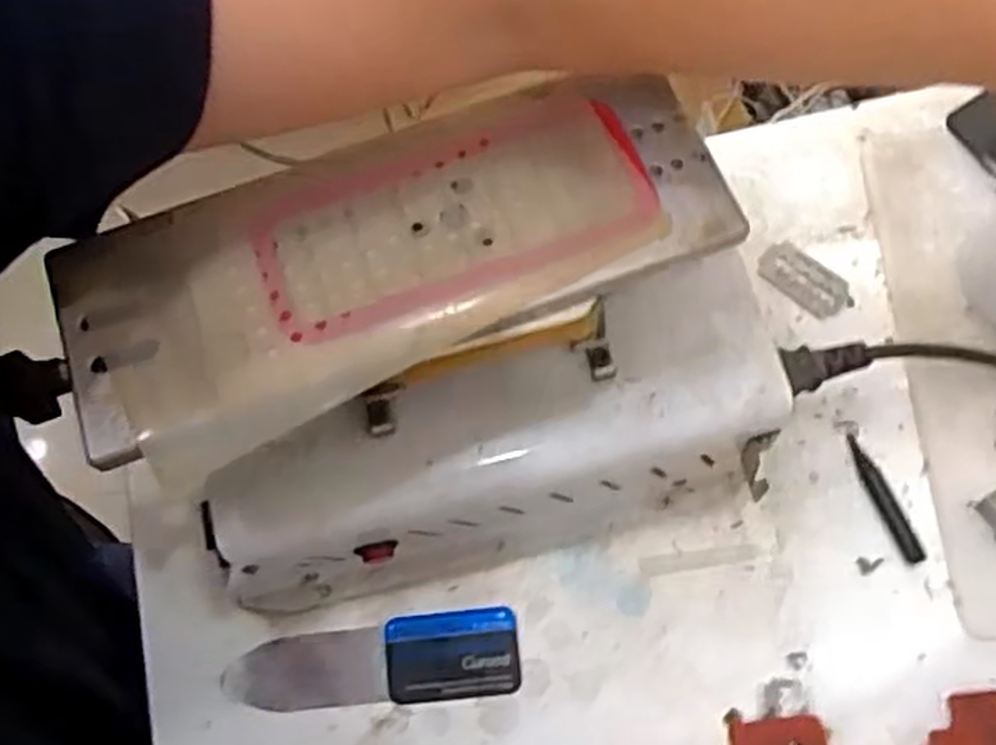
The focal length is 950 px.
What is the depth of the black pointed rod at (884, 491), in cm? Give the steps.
Edge pixels: (847, 434), (919, 563)
True size ≈ 6.3 cm
Size in the image = sqrt((919 - 847)^2 + (563 - 434)^2) = 148 px
Distance = focal length * true size / size in the image = 950 * 6.3 / 148 = 40.4 cm
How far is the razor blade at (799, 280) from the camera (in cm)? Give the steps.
Edge pixels: (764, 251), (848, 307)
True size ≈ 4.8 cm
Size in the image = sqrt((848 - 764)^2 + (307 - 251)^2) = 101 px
Distance = focal length * true size / size in the image = 950 * 4.8 / 101 = 45.1 cm
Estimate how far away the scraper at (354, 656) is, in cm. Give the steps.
Edge pixels: (221, 682), (520, 649)
True size ≈ 12.4 cm
Size in the image = sqrt((520 - 221)^2 + (682 - 649)^2) = 301 px
Distance = focal length * true size / size in the image = 950 * 12.4 / 301 = 39.1 cm
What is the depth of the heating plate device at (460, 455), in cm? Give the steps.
Edge pixels: (79, 432), (747, 225)
True size ≈ 26.0 cm
Size in the image = sqrt((747 - 79)^2 + (432 - 225)^2) = 699 px
Distance = focal length * true size / size in the image = 950 * 26.0 / 699 = 35.3 cm
